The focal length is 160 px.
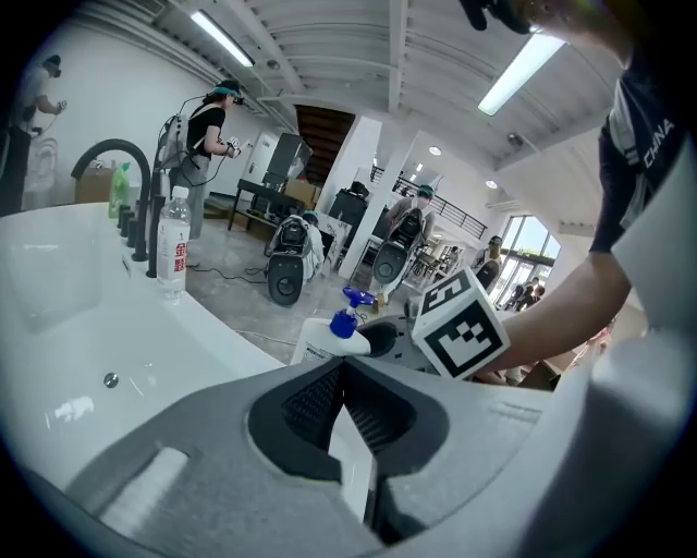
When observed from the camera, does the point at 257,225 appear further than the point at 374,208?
Yes

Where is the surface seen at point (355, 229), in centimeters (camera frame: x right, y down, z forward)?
(17.7, -79.8, 265.9)

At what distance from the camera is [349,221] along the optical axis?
8.719 feet

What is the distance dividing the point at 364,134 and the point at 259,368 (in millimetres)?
3862

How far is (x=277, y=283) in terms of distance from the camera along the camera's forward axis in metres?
1.367

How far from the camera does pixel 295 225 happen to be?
4.683 feet

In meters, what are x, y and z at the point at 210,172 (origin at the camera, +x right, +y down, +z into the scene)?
(-3.022, -2.364, 2.707)

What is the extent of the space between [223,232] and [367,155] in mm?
3601

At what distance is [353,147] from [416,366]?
3434mm

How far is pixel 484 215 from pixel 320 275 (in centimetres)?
861.0

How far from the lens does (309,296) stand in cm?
168.0

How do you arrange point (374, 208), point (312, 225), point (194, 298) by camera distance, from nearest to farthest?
point (194, 298)
point (312, 225)
point (374, 208)

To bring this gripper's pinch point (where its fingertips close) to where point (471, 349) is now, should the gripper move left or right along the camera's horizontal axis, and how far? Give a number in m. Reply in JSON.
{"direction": "right", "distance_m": 0.098}

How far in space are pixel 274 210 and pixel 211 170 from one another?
2287 millimetres

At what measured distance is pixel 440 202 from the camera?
696.7 centimetres

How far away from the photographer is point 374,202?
2272 millimetres

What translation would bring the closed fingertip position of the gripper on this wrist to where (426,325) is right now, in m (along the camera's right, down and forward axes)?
(0.057, -0.015, 0.011)

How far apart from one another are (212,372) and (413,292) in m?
2.926

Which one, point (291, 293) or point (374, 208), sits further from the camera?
point (374, 208)

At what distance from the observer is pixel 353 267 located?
2.550 meters

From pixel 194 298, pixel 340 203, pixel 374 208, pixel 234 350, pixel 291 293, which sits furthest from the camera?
pixel 340 203

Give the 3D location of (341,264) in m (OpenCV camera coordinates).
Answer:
(-0.059, -0.223, 2.768)

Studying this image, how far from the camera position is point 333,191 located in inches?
110.82

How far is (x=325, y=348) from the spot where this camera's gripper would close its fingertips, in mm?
87

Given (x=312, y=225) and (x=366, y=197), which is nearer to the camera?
(x=312, y=225)

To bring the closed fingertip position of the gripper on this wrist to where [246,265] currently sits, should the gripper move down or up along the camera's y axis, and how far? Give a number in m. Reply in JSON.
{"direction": "up", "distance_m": 0.187}

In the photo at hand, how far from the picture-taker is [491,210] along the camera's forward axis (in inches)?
236.99
